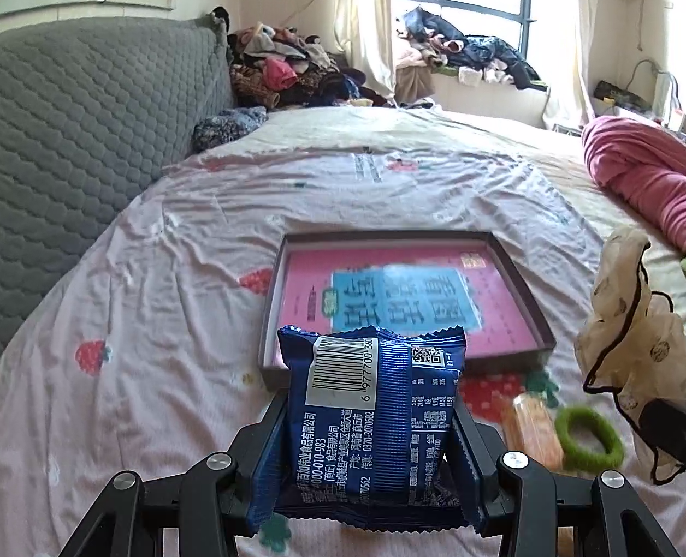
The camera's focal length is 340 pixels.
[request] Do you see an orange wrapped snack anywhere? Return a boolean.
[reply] True
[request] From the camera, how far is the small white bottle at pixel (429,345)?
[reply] No small white bottle in view.
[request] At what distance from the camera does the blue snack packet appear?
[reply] 0.095 metres.
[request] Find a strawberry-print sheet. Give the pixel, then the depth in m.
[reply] (157,316), 0.387 metres
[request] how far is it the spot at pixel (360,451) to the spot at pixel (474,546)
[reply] 0.185 metres.
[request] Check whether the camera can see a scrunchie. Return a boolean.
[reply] True
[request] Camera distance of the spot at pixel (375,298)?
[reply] 0.402 metres.
